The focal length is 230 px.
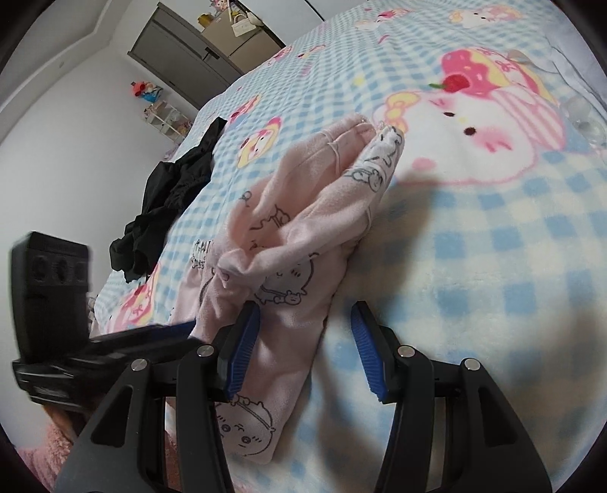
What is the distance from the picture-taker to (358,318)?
0.102m

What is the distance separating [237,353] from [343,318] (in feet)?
0.198

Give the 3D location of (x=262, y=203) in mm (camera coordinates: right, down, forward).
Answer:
(-19, -21, 109)

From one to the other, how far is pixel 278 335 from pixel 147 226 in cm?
43.5

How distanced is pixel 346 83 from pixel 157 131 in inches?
105.31

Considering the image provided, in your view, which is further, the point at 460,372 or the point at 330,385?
the point at 330,385

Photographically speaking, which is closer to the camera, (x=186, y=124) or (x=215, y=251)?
(x=215, y=251)

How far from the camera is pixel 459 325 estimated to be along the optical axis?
75 mm

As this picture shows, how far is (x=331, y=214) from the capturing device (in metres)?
0.096

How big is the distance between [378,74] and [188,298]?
353 mm

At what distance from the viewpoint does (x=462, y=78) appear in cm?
14.2

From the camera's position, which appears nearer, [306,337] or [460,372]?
[460,372]

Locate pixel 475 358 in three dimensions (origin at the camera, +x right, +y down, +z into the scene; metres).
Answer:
(0.068, 0.044, 0.065)

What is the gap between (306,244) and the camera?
9.3 centimetres

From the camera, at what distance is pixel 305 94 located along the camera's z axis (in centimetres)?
33.9

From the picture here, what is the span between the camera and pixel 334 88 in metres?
0.287

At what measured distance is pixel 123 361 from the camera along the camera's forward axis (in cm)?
7.7
